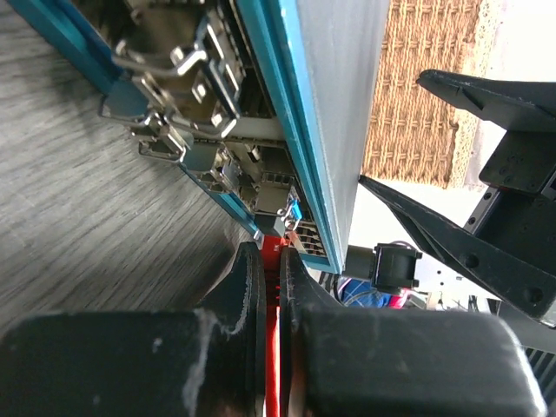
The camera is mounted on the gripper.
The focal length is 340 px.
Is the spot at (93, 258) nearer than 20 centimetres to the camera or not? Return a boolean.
true
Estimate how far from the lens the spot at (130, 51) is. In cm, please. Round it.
about 5 centimetres
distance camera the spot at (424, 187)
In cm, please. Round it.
about 44 centimetres
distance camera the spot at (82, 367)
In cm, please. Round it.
about 3 centimetres
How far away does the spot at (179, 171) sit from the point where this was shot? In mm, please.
about 101 millimetres
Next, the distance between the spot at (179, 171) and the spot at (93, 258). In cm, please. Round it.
about 4 centimetres
